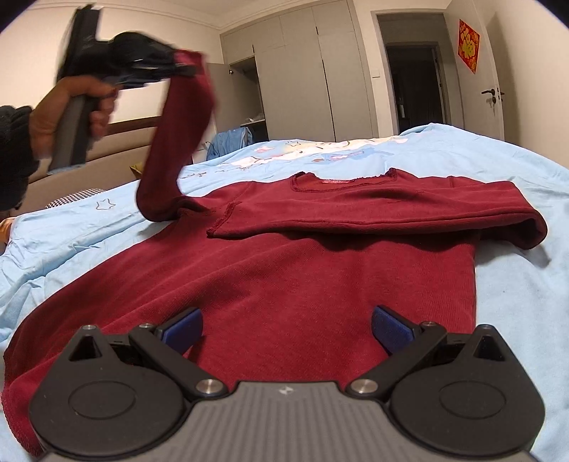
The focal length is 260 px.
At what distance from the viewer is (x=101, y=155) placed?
1479 millimetres

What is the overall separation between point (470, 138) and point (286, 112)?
8.268 feet

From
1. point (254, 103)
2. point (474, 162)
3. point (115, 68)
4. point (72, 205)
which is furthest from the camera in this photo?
point (254, 103)

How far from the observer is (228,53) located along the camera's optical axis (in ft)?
9.110

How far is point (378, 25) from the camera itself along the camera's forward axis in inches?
78.10

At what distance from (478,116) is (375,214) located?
2.466m

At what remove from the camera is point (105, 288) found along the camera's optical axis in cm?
22.0

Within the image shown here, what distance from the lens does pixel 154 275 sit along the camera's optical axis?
22.4 centimetres

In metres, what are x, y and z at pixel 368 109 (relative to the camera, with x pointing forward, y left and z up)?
(2.449, -0.867, 1.423)

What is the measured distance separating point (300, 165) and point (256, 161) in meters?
0.584

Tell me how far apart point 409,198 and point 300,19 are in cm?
325.9

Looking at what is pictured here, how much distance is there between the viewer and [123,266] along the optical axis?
0.260m

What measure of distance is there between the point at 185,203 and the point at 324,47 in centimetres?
291.7

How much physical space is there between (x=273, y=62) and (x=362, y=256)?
3.256 meters

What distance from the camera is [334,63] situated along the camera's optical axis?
2.362m

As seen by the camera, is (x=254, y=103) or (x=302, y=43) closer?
(x=302, y=43)

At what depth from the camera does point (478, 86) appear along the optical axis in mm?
1522

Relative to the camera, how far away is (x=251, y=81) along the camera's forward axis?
329.7 centimetres

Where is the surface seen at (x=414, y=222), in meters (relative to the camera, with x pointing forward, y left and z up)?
(0.195, -0.102, 0.018)

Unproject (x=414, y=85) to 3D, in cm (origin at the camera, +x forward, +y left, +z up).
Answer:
(321.9, -199.1, 248.2)

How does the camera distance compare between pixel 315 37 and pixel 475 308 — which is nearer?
pixel 475 308

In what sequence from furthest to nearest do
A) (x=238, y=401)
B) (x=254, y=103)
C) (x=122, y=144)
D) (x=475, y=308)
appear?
1. (x=254, y=103)
2. (x=122, y=144)
3. (x=475, y=308)
4. (x=238, y=401)

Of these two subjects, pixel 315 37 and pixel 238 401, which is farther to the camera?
pixel 315 37
